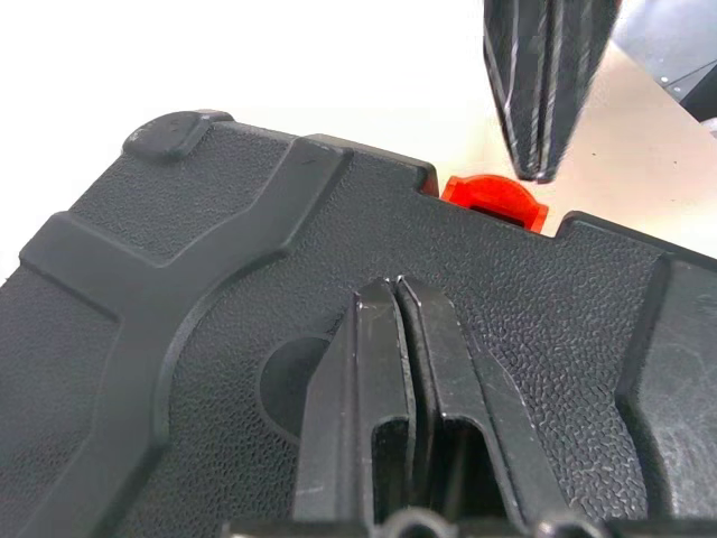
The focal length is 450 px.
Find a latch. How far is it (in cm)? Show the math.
Location: (492, 198)
Edges: (448, 179), (547, 214)
Apparent size = √((547 - 448)² + (214 - 179)²) = 105 px
True size ≈ 3.0 cm
Distance = focal length × true size / apparent size = 450 × 3.0 / 105 = 12.9 cm
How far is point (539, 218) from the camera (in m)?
0.119
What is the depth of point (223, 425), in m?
0.094
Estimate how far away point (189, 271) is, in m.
0.113
